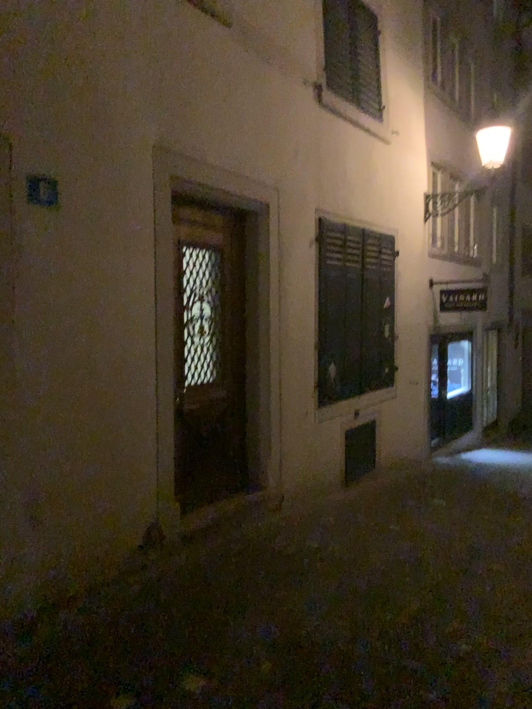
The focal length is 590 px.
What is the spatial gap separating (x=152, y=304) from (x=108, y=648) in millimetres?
2156

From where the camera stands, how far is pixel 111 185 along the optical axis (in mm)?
3713

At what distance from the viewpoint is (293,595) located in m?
3.61

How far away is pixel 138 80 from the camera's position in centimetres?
388

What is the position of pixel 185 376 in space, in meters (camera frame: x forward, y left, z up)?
(4.88, 0.66, -0.25)

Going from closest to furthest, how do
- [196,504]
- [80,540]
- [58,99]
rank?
1. [58,99]
2. [80,540]
3. [196,504]

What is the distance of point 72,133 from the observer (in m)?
3.41

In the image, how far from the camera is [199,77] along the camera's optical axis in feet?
14.6

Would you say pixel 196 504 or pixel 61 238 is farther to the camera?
pixel 196 504

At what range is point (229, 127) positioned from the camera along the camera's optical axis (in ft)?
15.5

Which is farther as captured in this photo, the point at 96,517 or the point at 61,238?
the point at 96,517

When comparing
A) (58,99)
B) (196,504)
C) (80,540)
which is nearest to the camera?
(58,99)

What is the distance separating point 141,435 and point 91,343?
84cm

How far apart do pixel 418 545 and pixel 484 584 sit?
61 cm

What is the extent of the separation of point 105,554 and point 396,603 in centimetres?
189

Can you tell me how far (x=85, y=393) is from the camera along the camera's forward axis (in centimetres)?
358

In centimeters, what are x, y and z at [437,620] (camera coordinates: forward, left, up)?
(358, -105, -166)

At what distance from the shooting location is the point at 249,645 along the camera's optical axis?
3150 mm

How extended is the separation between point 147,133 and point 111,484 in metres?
2.36

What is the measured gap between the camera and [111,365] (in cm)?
378

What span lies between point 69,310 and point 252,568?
2172 mm

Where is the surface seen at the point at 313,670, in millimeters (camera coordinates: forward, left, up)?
(2984, -244, -1639)
